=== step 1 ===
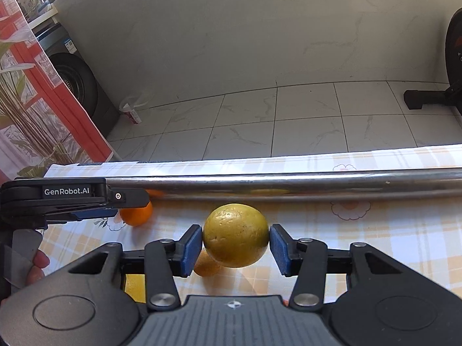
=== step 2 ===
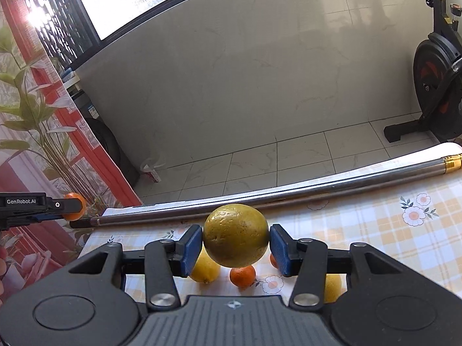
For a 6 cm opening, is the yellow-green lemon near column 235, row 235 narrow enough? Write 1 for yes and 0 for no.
1

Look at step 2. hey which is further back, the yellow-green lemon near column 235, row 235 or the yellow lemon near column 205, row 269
the yellow lemon

